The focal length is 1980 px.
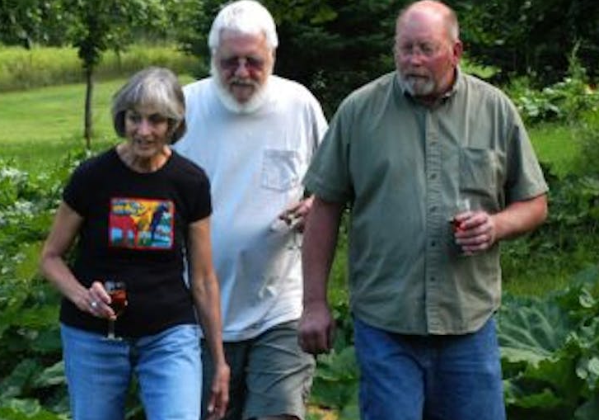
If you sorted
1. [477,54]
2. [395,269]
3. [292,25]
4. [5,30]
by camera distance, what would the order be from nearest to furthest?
[395,269] → [292,25] → [477,54] → [5,30]

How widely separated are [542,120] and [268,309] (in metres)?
20.6

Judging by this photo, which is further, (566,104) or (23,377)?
(566,104)

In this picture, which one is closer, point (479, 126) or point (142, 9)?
point (479, 126)

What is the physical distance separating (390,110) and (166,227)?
89cm

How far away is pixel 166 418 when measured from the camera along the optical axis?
6519mm

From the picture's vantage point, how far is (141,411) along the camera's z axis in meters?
9.33

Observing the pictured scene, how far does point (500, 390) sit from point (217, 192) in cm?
122

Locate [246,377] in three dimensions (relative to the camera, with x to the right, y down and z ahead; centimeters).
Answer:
(-19, 61, 716)

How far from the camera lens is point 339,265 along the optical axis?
626 inches

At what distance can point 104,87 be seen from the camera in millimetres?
73047

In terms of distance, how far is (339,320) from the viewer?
380 inches

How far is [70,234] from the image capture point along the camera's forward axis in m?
6.59

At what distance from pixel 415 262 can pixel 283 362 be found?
70 centimetres

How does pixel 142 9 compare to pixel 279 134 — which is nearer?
pixel 279 134

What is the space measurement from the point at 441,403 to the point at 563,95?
21255 mm

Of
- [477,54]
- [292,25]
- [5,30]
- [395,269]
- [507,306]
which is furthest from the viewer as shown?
[5,30]

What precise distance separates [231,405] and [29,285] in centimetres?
416

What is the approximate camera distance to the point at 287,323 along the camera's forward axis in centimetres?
715

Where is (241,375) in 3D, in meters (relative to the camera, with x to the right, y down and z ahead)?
(-0.21, 0.60, 7.16)

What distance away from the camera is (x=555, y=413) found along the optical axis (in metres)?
7.76

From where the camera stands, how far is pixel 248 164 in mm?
7103

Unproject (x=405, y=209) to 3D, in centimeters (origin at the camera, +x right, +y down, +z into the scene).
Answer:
(36, 0, 673)
